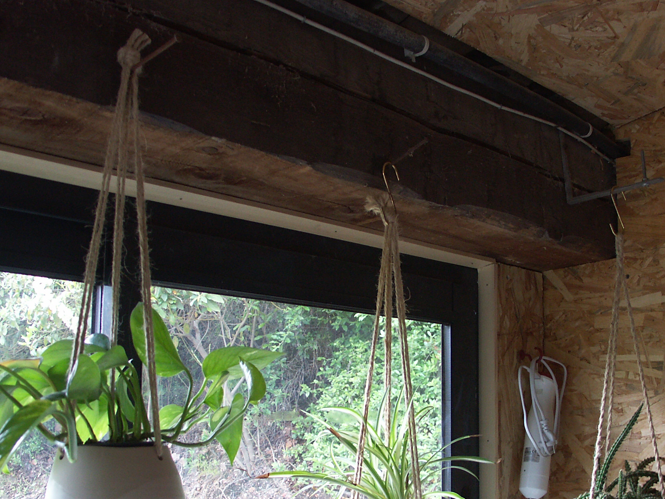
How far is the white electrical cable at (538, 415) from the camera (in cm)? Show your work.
Edges: (553, 358), (539, 455)
True size ≈ 17.6 cm
Size in pixels = √((553 - 539)² + (455 - 358)²) = 98 px
Focal length ≈ 830 px
Depth = focal length × true size / size in pixels = 830 × 17.6 / 98 = 149.1 cm
